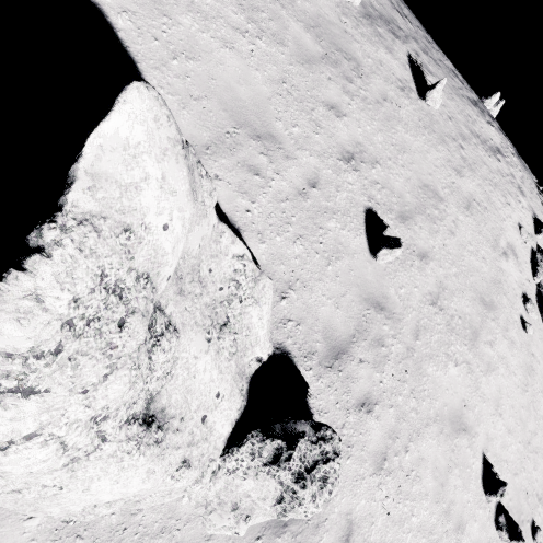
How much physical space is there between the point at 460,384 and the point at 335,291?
16.0ft

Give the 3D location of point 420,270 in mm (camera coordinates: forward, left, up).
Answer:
(8723, -3639, -25)

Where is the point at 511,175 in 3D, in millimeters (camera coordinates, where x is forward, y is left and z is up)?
(16581, -10803, 4231)

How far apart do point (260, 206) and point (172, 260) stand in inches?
130

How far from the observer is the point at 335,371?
6.02 m

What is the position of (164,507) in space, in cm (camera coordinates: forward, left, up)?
(375, 122, -270)

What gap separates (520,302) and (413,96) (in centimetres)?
844

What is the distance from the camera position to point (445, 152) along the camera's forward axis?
1125 centimetres

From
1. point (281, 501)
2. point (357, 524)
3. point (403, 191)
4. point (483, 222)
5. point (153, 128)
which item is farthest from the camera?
point (483, 222)

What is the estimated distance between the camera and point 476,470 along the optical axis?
8.42 meters

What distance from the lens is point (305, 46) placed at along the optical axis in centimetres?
793

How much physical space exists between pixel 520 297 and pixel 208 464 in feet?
45.8

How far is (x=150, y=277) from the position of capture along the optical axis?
2623mm

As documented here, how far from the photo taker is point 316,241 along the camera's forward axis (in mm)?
6549

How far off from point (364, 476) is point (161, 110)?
6.24m

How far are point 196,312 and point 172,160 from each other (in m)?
1.70

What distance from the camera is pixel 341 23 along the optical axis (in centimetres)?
923

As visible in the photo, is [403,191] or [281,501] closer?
[281,501]

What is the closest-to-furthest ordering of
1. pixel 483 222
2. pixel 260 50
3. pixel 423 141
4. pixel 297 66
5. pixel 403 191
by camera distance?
1. pixel 260 50
2. pixel 297 66
3. pixel 403 191
4. pixel 423 141
5. pixel 483 222

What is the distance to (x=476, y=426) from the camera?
8.91 metres

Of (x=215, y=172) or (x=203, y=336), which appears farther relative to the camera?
(x=215, y=172)

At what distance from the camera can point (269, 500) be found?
4.15 meters
